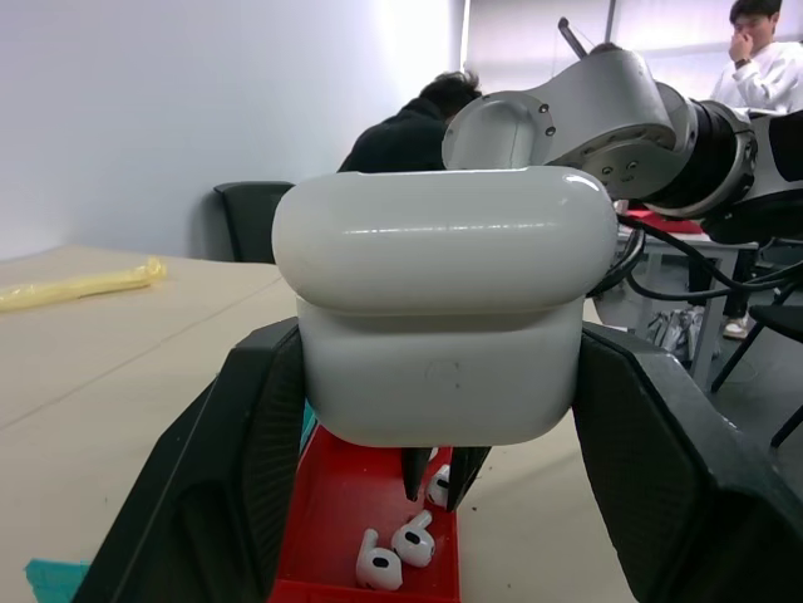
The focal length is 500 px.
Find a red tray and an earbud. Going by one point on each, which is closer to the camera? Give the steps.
Red tray: pixel (328, 515), depth ≈ 25.9 cm
Earbud: pixel (378, 564), depth ≈ 21.3 cm
Compare the depths: 21.3 < 25.9
Closer to the camera: earbud
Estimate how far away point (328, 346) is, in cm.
8.5
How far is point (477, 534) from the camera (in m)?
0.265
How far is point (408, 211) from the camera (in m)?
0.076
